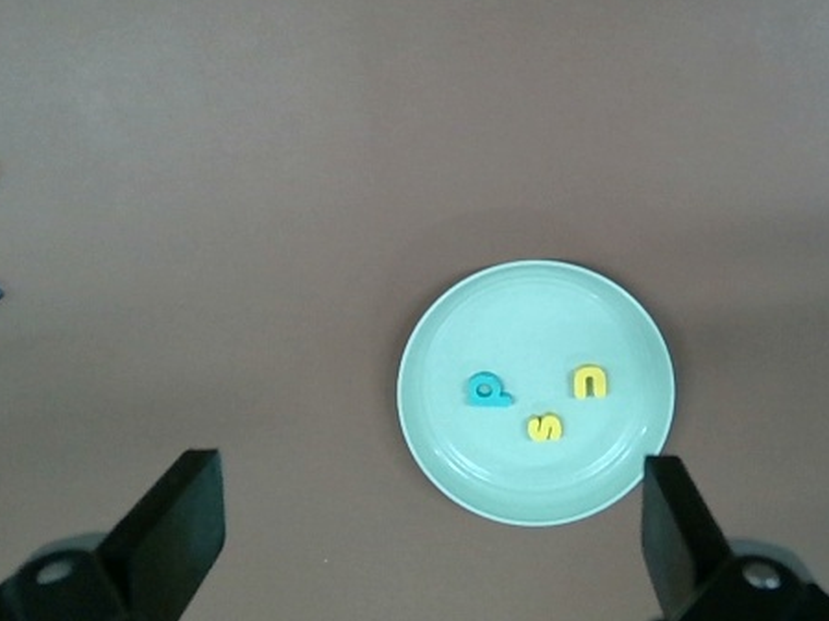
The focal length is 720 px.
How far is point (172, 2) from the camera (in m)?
0.510
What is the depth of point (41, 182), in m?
0.526
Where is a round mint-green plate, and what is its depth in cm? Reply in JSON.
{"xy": [495, 353], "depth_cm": 52.7}
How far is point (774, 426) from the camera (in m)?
0.533
